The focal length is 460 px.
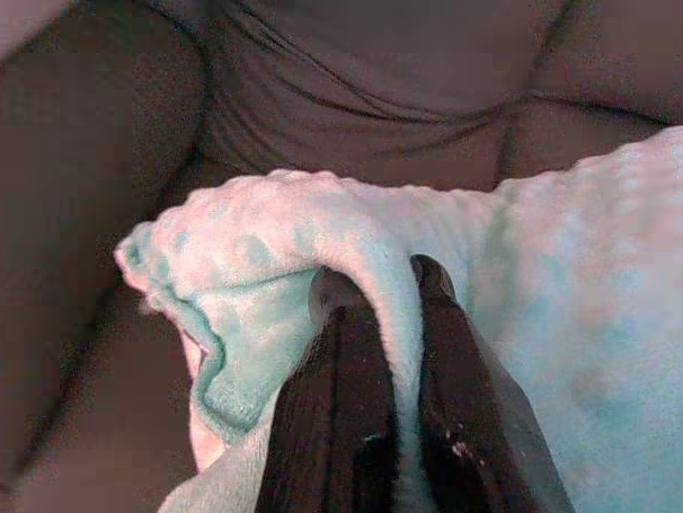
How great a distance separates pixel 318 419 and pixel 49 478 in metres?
0.381

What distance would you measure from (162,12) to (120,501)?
62.4 cm

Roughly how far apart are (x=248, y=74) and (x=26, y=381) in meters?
0.466

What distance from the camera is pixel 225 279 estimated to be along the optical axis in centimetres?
12.2

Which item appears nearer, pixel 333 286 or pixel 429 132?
pixel 333 286

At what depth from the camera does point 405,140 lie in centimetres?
69.4

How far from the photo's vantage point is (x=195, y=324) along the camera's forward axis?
0.132 meters

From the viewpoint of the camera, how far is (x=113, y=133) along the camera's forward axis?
483 millimetres

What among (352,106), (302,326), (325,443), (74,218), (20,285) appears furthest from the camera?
(352,106)

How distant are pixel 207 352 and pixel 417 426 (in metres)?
0.081

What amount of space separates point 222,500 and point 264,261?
2.05 inches

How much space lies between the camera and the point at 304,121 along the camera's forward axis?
0.652 metres

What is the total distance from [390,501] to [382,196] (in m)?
0.087

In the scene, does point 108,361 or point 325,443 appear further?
point 108,361

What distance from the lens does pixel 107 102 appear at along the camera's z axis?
1.621 ft

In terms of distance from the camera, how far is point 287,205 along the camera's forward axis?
0.107 m

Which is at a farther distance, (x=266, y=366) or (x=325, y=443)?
(x=266, y=366)

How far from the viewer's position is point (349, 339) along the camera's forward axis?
0.069 meters

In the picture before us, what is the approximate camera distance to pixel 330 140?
0.666 m

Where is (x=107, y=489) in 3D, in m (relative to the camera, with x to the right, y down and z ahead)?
(-0.174, 0.173, 0.346)

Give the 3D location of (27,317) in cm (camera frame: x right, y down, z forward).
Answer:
(-22.8, 4.4, 33.8)

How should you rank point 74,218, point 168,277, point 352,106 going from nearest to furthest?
point 168,277 < point 74,218 < point 352,106

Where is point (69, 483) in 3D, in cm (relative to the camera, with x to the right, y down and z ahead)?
(-20.1, 16.7, 34.4)
